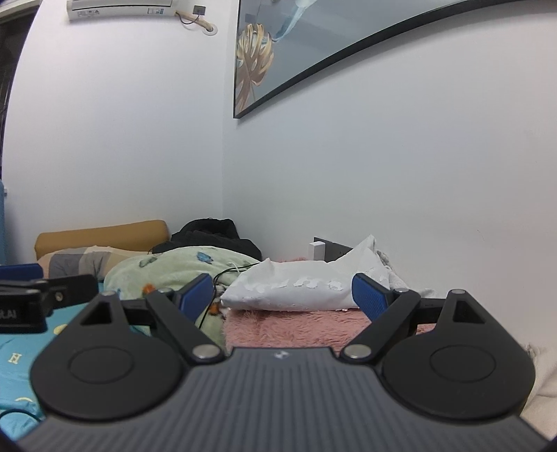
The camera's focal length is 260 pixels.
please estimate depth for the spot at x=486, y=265 approximately 0.338 meters
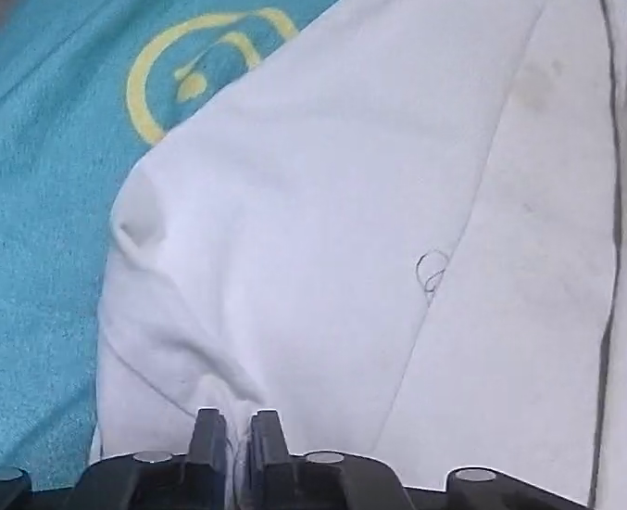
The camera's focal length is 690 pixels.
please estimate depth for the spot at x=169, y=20 approximately 0.239 meters
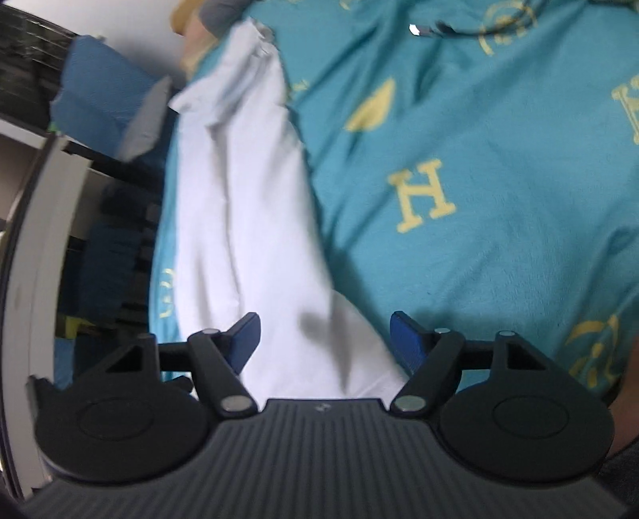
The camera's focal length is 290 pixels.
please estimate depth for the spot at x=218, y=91 approximately 0.423 meters
